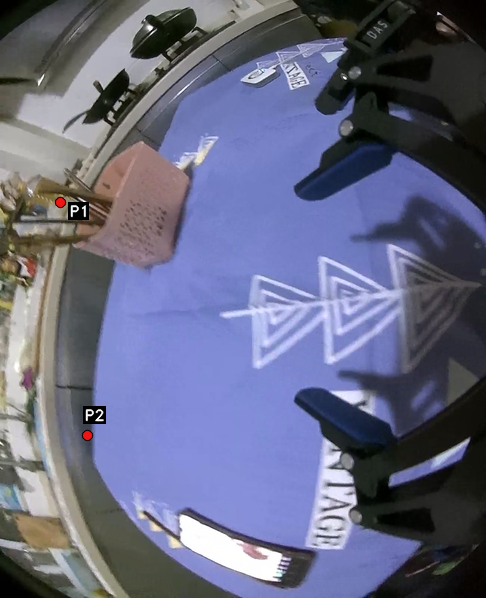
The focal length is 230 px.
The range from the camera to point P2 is 44 cm.
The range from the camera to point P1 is 76 cm.
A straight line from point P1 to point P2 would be 96 cm long.
